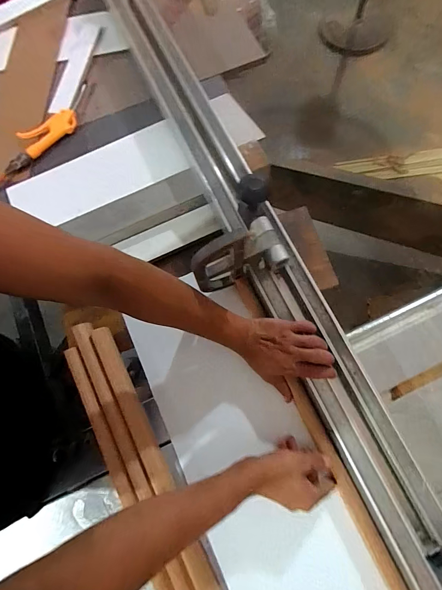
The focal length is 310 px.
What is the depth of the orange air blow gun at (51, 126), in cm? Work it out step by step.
Endpoints: (16, 137), (86, 86)
Physical span ≈ 19.3 cm
Span in pixels = sqrt((86 - 16)^2 + (137 - 86)^2) = 87 px
Distance from the camera = focal length * physical span / span in pixels = 310 * 19.3 / 87 = 68.8 cm
